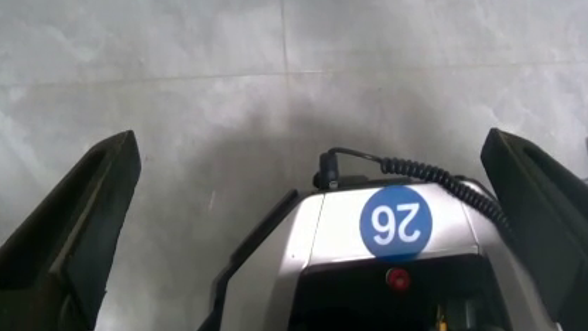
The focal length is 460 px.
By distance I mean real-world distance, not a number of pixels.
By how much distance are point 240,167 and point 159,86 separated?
0.192 m

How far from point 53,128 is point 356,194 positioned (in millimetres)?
502

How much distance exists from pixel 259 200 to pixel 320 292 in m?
0.264

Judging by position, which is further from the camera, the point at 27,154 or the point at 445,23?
the point at 445,23

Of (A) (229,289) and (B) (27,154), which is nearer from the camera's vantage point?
(A) (229,289)

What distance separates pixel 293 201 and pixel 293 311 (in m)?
0.135

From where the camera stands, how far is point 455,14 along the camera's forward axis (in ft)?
2.850

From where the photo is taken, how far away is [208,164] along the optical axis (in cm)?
77.5

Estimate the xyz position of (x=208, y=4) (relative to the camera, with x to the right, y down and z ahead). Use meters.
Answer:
(-0.148, -0.274, 0.781)

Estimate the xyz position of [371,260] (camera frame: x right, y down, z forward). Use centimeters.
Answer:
(9.2, 11.7, 56.8)

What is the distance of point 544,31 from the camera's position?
35.47 inches

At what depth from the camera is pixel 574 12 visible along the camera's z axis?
914mm

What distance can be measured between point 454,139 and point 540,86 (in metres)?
0.207

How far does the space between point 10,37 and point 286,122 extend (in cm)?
46.5

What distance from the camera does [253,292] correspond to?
54.1 centimetres

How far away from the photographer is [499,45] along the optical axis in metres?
0.882

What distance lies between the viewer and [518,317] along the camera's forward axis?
0.575m

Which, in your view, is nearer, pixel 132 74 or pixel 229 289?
pixel 229 289

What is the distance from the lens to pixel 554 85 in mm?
900

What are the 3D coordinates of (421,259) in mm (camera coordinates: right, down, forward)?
(159, 119, 585)

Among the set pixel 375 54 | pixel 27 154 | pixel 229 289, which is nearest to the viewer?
pixel 229 289

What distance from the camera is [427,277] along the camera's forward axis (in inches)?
23.21

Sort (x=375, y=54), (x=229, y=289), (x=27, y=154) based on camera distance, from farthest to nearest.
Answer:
(x=375, y=54) → (x=27, y=154) → (x=229, y=289)
